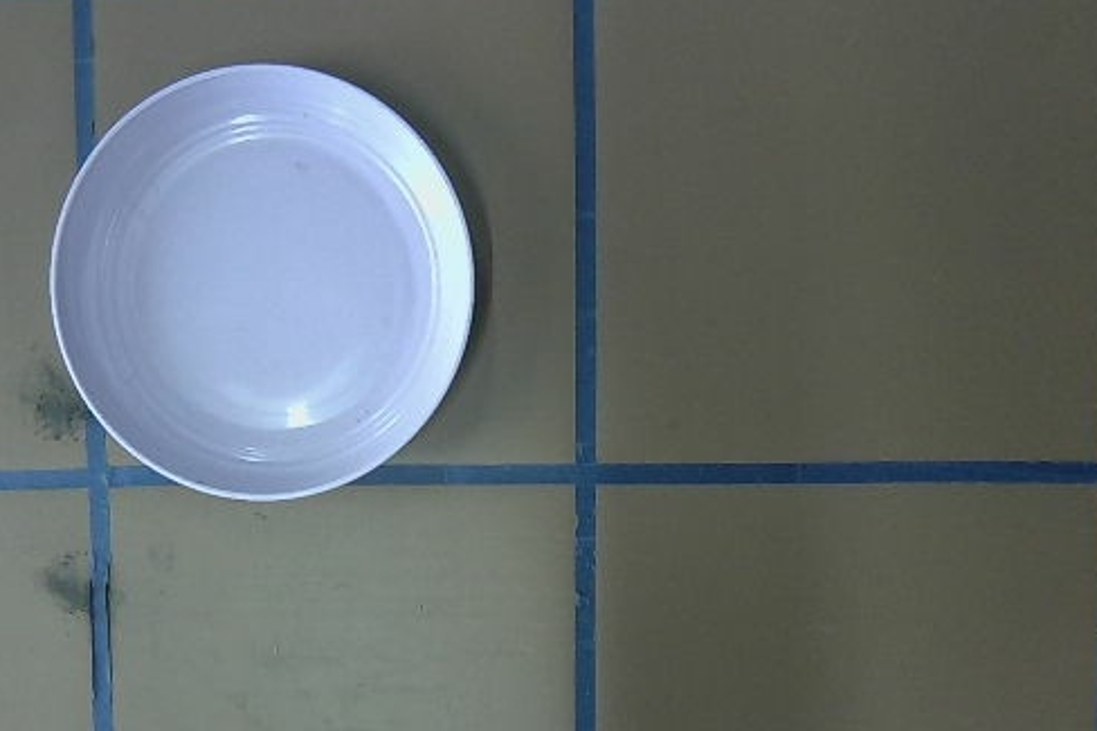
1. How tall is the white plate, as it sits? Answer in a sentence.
The white plate stands 2.2 centimetres high.
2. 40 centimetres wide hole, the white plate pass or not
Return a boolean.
True
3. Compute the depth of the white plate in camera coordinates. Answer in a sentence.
The distance from the camera to the white plate is 50.4 centimetres.
